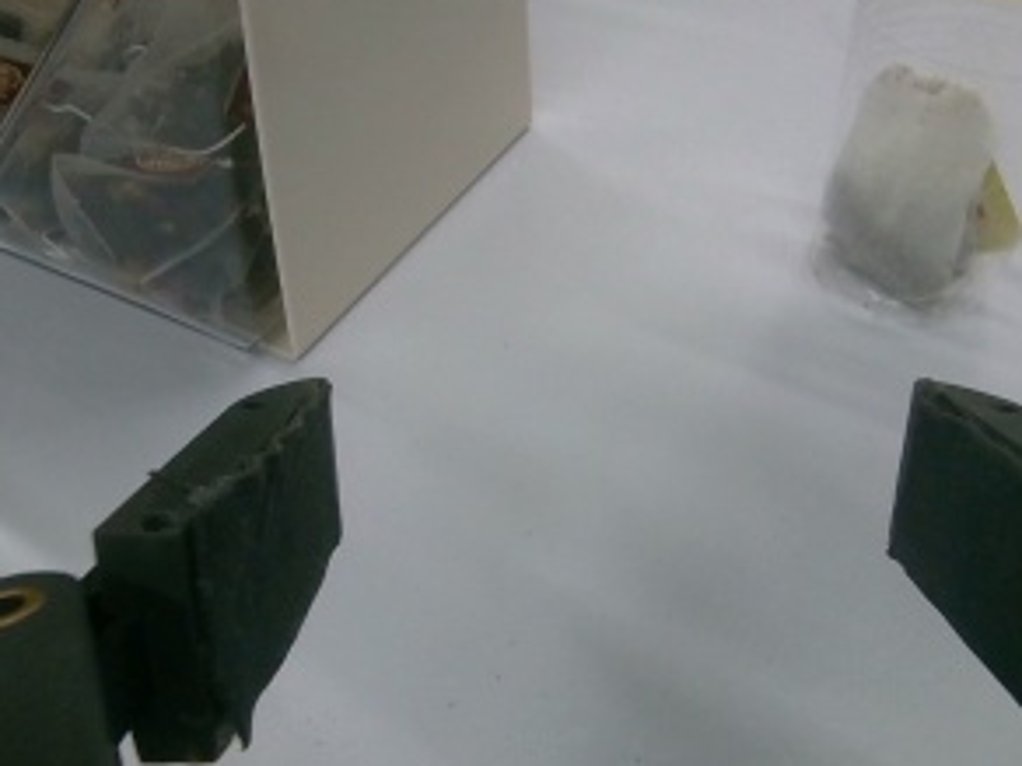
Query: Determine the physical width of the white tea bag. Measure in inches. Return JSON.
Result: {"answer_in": 1.4}
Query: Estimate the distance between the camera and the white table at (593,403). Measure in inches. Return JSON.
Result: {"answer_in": 7.5}
